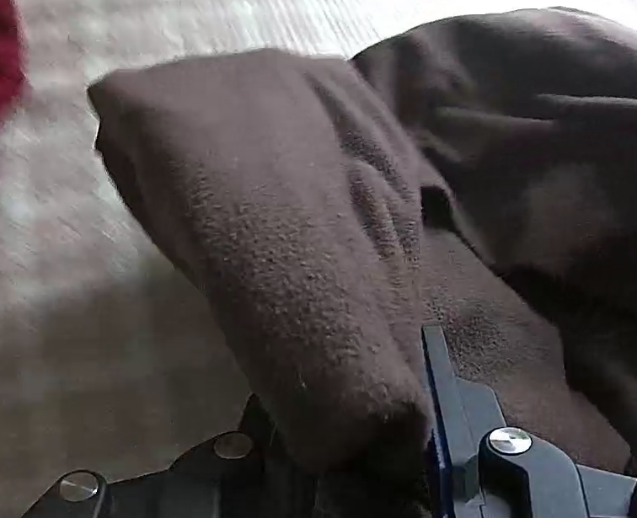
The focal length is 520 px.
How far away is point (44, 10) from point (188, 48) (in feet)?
0.32

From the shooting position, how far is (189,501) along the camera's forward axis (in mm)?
68

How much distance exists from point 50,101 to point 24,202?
59 mm

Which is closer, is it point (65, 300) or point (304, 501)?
point (304, 501)

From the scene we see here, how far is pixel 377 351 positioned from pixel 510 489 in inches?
1.24

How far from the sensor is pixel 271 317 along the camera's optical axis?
8.9 cm

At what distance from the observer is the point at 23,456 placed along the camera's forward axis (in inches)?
6.69

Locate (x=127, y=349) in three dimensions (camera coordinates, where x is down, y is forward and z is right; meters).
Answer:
(0.038, 0.201, -0.078)

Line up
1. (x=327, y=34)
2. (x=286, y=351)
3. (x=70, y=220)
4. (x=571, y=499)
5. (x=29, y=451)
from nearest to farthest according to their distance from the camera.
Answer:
(x=571, y=499), (x=286, y=351), (x=29, y=451), (x=70, y=220), (x=327, y=34)

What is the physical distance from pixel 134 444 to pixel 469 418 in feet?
0.48

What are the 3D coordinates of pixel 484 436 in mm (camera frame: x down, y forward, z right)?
(30, 79, 26)

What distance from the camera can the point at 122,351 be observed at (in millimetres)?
200

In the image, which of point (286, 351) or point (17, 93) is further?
point (17, 93)

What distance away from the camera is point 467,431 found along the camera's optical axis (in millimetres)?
83

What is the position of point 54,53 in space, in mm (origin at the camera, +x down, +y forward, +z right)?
(-107, 244, -149)

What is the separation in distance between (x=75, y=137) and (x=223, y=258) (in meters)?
0.18

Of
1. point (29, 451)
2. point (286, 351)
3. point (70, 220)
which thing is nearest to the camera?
point (286, 351)

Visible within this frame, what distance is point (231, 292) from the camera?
0.09m

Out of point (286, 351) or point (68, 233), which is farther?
point (68, 233)

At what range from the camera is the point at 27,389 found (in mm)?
182

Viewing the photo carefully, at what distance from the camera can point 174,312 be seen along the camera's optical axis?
8.37 inches

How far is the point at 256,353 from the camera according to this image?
0.09 m
